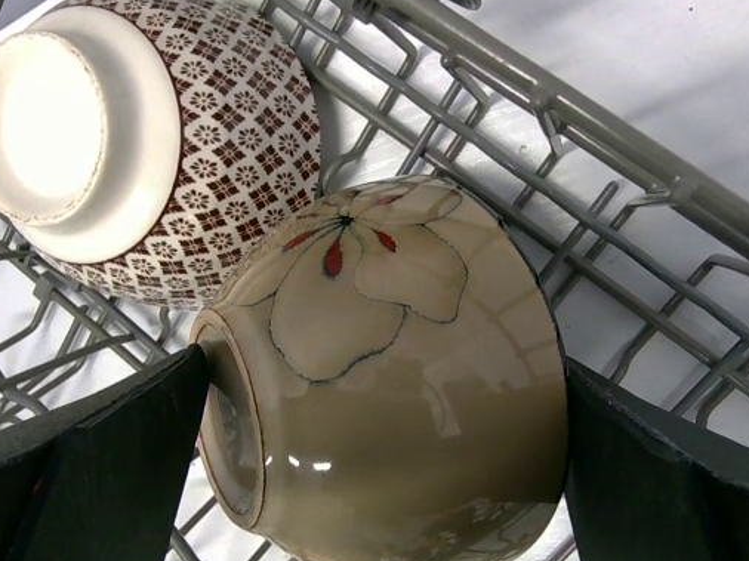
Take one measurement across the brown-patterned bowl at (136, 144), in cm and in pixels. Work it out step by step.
Actual span ≈ 10.7 cm
Opposite edges: (31, 242), (263, 17)
Apparent span = √((263 − 31)² + (242 − 17)²) = 323 px
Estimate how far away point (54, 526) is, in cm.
8.4
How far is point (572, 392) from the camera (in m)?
0.126
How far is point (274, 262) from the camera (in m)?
0.126
